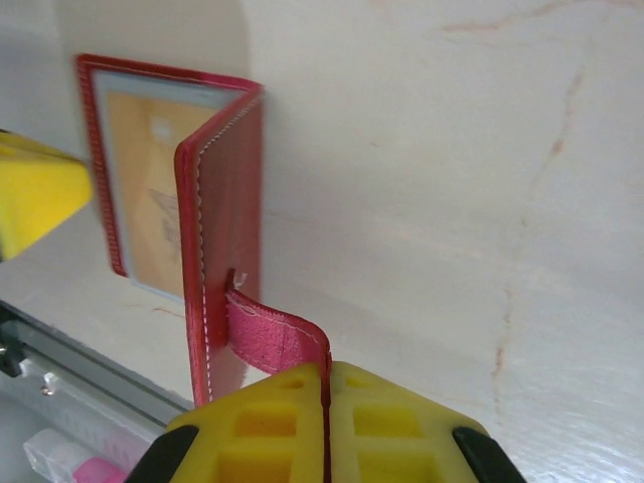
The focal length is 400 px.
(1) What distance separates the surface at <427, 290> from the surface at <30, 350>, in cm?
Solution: The vector from the surface at <427, 290> to the surface at <30, 350> has a length of 32.8 centimeters.
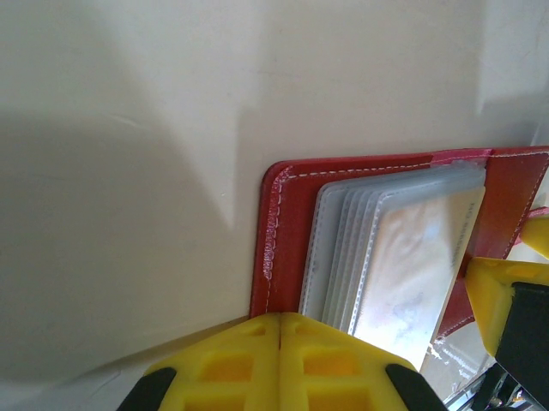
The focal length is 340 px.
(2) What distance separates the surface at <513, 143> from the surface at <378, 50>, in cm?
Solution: The vector from the surface at <513, 143> to the surface at <378, 50> has a length of 10.1 centimeters.
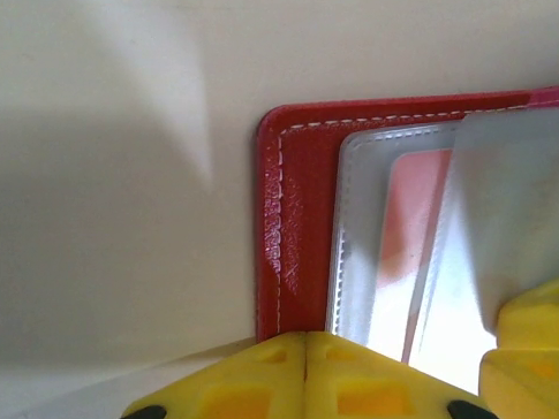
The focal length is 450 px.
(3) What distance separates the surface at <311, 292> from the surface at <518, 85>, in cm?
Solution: The vector from the surface at <311, 292> to the surface at <518, 85> has a length of 6.3 centimeters.
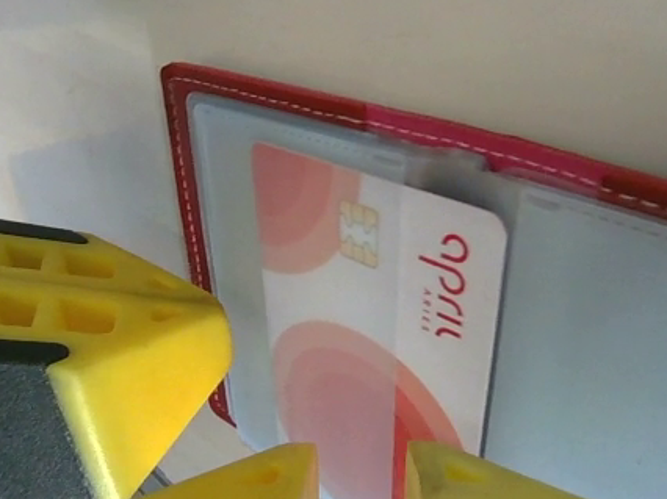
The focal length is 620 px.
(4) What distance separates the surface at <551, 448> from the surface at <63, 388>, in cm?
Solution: The vector from the surface at <551, 448> to the surface at <63, 388> has a length of 7.8 centimeters.
